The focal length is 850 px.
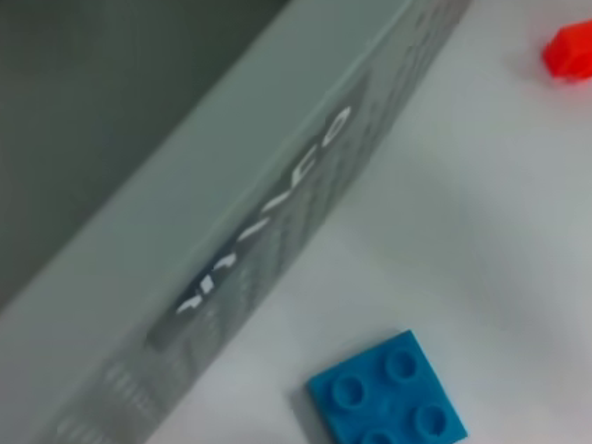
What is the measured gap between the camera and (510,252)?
251 millimetres

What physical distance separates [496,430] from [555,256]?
54 mm

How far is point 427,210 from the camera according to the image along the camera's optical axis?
25.2 centimetres

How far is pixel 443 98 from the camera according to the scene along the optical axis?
0.865ft

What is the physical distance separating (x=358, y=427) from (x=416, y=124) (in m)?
0.09

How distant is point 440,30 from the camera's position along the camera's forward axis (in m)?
0.21

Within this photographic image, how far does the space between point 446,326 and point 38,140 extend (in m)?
0.13

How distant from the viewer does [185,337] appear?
0.15m

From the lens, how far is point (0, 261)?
0.23 m

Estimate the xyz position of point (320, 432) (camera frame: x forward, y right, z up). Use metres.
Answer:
(0.230, 0.007, -0.057)

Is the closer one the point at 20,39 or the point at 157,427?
the point at 157,427

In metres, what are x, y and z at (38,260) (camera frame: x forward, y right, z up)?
(0.233, -0.071, -0.011)

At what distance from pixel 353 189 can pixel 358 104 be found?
10.8 cm

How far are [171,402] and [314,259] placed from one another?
6.1 centimetres

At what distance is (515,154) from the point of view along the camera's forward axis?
0.26 metres

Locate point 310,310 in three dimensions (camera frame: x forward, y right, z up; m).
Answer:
(0.240, 0.004, -0.025)

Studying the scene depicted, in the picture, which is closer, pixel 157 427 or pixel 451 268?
pixel 157 427

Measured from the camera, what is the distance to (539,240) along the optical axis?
0.25m

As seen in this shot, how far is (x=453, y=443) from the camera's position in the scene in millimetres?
224
